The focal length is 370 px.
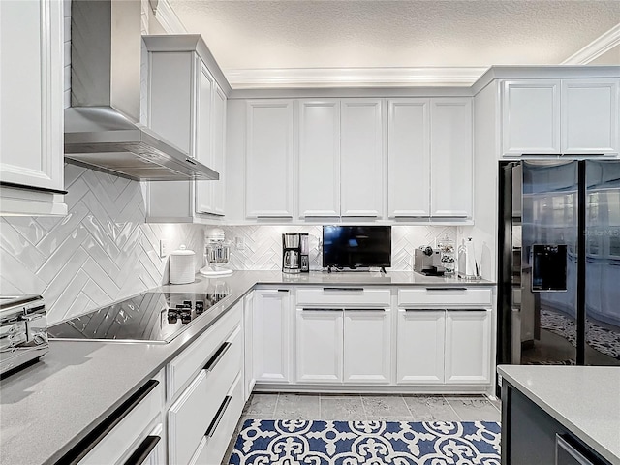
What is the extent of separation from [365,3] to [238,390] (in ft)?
9.05

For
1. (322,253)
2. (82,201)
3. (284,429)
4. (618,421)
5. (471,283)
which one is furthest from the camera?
(322,253)

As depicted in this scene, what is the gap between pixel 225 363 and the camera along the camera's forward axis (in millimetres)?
2012

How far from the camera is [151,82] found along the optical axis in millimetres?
2412

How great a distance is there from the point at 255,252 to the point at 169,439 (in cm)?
244

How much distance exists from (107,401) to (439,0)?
2.92 meters

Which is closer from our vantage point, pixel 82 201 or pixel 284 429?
pixel 82 201

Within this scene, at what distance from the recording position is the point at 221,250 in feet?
10.6

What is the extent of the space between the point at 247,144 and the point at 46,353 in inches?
96.4

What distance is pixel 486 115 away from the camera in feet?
9.99

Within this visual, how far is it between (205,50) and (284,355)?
236 centimetres

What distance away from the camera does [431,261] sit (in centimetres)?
334

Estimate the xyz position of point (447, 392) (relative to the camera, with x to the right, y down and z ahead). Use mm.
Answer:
(1134, 1326, 3043)

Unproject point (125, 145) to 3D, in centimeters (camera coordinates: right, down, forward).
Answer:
(-70, -33, 139)

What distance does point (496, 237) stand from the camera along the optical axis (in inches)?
112

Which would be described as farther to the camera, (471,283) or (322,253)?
(322,253)

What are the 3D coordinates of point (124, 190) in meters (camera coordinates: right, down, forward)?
(-1.09, -0.25, 2.16)

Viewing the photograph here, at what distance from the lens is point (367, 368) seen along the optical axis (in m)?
3.01

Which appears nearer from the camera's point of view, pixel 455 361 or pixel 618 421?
pixel 618 421

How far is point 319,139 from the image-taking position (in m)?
3.31

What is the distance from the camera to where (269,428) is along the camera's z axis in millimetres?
2488

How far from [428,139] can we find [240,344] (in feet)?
7.69

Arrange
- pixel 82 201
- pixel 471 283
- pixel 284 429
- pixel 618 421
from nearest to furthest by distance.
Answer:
1. pixel 618 421
2. pixel 82 201
3. pixel 284 429
4. pixel 471 283
